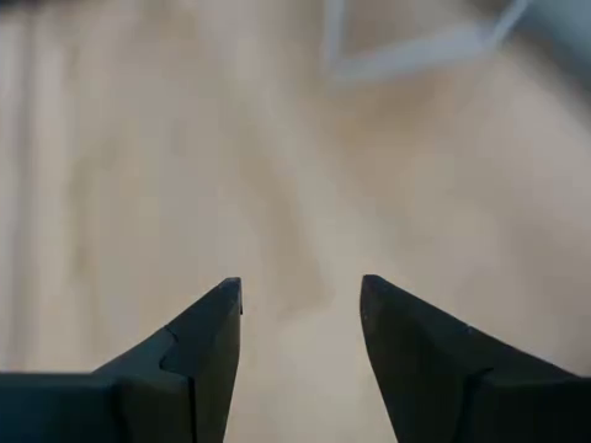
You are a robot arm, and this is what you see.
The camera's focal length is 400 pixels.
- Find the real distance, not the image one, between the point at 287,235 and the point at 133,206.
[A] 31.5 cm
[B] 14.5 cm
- B
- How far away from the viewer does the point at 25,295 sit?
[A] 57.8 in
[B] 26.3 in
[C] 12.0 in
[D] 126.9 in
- C
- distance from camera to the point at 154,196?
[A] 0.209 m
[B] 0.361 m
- B
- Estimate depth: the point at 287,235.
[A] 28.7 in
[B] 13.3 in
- B
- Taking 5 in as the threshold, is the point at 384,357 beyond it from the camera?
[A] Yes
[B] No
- B
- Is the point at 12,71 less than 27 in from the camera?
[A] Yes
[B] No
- A
